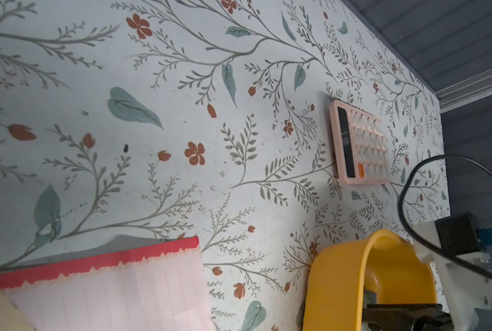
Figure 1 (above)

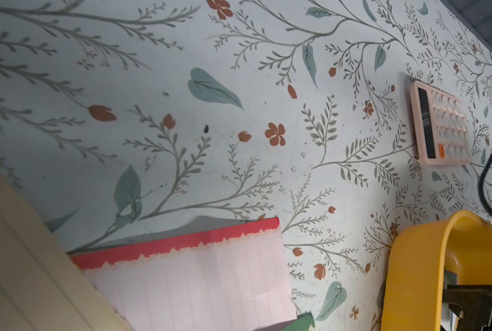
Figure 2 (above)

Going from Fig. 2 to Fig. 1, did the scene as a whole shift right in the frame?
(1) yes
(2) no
(2) no
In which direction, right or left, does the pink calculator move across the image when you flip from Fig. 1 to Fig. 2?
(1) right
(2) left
(1) right
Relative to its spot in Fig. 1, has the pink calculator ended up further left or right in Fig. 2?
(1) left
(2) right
(2) right
